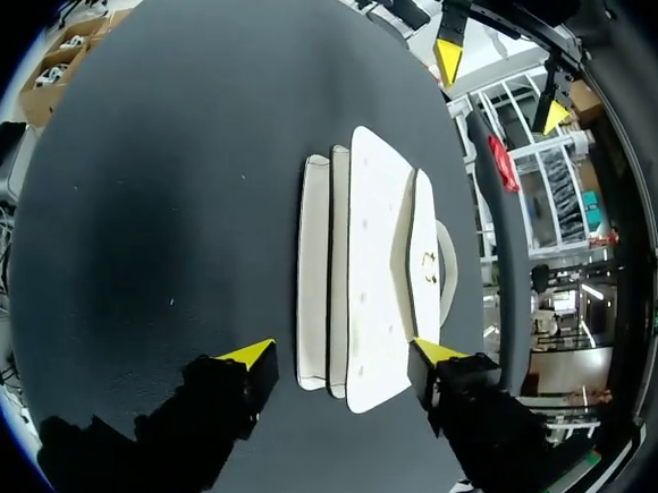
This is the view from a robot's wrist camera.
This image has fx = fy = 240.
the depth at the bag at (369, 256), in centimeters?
14.9 cm

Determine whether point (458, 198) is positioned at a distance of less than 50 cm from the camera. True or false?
True

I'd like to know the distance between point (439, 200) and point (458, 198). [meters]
0.097 m

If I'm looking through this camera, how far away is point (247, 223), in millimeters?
166 mm

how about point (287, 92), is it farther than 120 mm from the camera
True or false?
True

